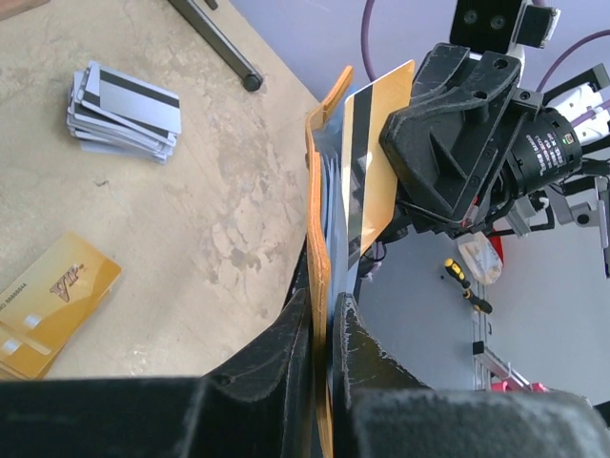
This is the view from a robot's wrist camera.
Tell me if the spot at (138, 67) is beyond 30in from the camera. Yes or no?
no
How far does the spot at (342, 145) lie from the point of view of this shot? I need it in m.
0.145m
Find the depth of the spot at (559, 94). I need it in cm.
45.1cm
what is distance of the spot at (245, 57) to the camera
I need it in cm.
63.5cm
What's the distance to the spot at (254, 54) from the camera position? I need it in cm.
69.8cm
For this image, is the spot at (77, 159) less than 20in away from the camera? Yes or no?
yes
